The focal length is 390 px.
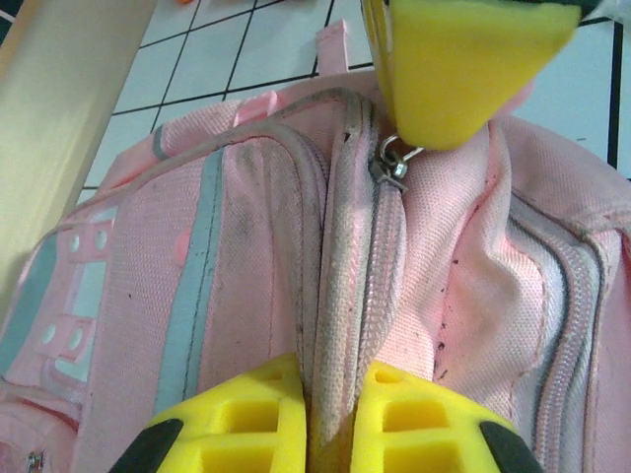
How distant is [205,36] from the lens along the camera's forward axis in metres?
0.43

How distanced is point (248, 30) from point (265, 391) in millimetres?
400

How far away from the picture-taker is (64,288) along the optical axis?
9.52 inches

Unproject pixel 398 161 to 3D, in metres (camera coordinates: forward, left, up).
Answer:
(0.094, -0.021, 0.019)

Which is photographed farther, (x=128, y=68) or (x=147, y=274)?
(x=128, y=68)

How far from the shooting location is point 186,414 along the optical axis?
0.07m

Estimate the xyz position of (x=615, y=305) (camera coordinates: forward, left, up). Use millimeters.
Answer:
(107, -84, -19)

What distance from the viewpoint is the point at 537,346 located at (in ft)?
0.32

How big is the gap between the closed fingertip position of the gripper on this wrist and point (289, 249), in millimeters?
33

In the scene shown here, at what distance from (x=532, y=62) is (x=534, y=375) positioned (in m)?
0.07

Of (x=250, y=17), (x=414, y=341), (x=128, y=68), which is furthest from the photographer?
(x=128, y=68)

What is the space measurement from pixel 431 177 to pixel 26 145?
0.50 meters

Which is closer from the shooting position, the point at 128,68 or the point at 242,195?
the point at 242,195

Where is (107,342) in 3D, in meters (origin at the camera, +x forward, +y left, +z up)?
(0.169, 0.090, -0.045)

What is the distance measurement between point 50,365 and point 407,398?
9.27 inches

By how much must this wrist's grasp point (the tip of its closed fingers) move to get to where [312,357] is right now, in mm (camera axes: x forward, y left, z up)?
(-16, 2, 10)

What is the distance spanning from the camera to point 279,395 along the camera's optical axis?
73mm

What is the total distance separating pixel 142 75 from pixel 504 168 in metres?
0.48

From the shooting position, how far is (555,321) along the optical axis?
9.8 centimetres

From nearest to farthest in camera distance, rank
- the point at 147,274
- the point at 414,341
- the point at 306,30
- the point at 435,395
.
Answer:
the point at 435,395, the point at 414,341, the point at 147,274, the point at 306,30

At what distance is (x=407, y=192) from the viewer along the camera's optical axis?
0.10 metres

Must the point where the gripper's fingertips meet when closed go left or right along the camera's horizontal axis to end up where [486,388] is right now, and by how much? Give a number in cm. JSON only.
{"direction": "right", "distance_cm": 4.3}

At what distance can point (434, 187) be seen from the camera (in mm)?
97

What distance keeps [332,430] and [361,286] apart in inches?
1.10

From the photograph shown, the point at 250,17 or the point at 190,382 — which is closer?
the point at 190,382

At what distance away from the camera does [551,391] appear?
10.0 cm

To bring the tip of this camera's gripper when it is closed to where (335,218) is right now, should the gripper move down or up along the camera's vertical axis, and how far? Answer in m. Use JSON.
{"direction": "up", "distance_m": 0.039}
